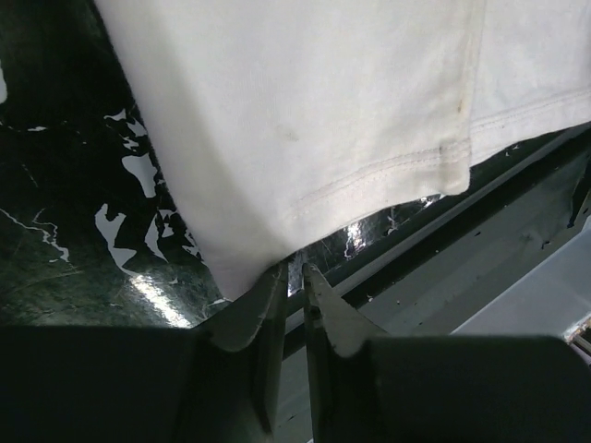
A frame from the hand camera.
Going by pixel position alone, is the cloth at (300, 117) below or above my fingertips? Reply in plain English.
In the photo, the cloth at (300, 117) is above the fingertips.
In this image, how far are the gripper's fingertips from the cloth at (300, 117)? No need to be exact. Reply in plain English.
7 centimeters away.
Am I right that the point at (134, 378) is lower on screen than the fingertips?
Yes.
